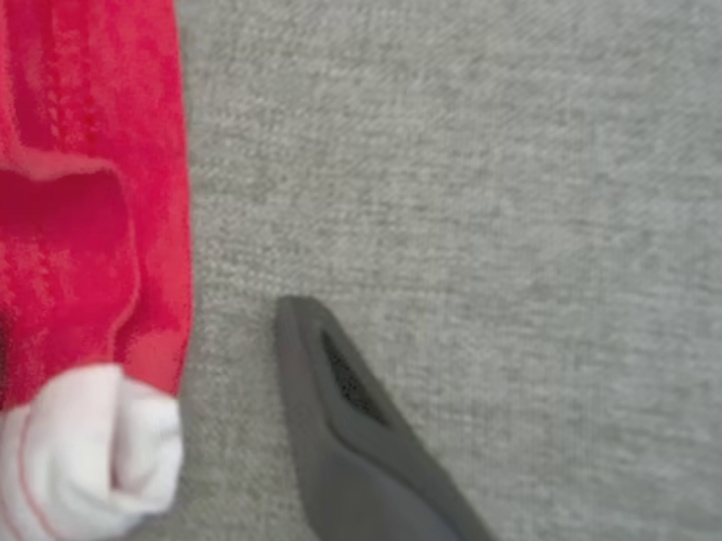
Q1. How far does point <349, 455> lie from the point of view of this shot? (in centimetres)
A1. 8.3 cm from the camera.

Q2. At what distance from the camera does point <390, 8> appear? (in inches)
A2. Close to 4.3 in.

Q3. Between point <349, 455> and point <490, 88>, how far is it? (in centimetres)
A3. Approximately 5.3 cm.

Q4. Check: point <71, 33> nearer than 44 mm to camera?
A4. no

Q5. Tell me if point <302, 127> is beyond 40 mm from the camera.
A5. yes

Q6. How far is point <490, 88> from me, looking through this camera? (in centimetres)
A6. It's roughly 11.0 cm from the lens.

